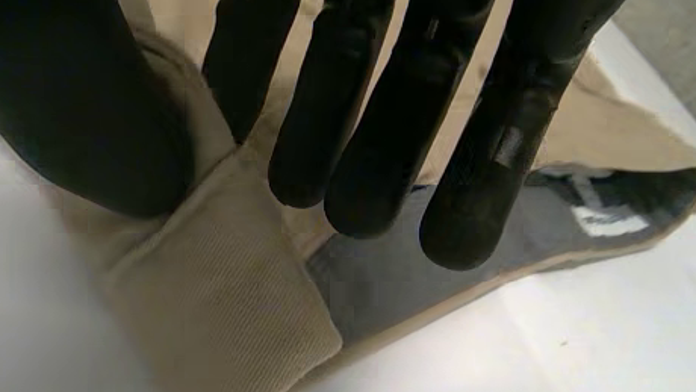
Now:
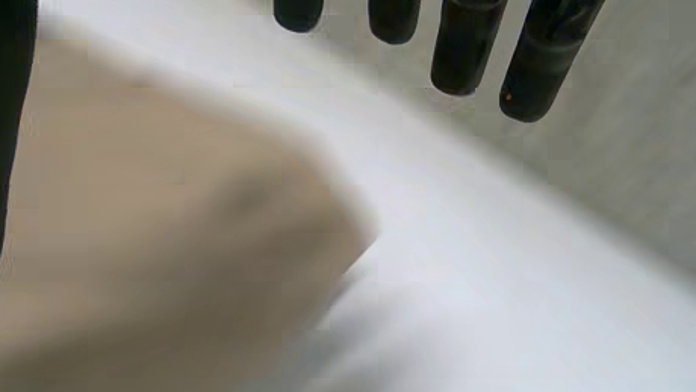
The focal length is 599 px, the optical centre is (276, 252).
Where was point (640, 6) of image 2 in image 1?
out of view
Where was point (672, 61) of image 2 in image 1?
out of view
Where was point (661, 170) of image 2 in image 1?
out of view
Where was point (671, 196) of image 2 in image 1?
out of view
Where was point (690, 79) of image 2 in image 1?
out of view
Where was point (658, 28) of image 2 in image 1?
out of view
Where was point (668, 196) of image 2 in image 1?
out of view
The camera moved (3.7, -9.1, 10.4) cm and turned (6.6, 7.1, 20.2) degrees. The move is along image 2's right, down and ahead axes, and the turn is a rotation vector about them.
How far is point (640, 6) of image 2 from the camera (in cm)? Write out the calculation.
Match in image 1: out of view, so can't triangulate
Estimated depth ≈ 51.4 cm
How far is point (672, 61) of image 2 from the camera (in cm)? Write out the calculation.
Match in image 1: out of view, so can't triangulate
Estimated depth ≈ 50.8 cm
